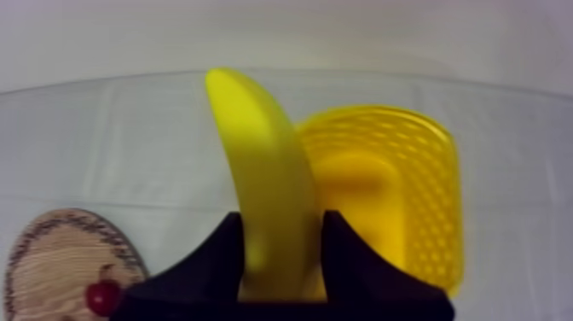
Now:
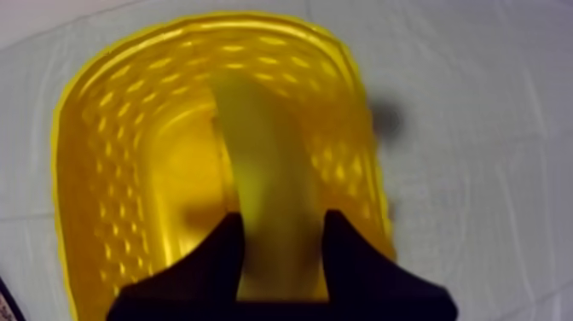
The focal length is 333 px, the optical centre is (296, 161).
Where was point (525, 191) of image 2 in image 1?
[537, 235]
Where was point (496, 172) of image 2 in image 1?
[518, 220]
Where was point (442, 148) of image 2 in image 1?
[484, 200]
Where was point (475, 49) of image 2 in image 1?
[512, 137]
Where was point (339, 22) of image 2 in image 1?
[429, 112]
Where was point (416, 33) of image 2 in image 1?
[475, 124]
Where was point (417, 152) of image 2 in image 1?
[469, 201]
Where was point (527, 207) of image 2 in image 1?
[537, 247]
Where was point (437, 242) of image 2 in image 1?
[477, 260]
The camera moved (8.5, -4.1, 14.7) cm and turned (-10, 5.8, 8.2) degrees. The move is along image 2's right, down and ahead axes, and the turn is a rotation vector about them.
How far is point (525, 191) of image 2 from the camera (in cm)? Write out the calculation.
In image 1: (537, 235)
Lens distortion: too large to triangulate
Depth by eye ≈ 27.4 cm
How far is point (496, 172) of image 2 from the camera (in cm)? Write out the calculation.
In image 1: (518, 220)
Lens distortion: too large to triangulate
Depth by eye ≈ 27.4 cm
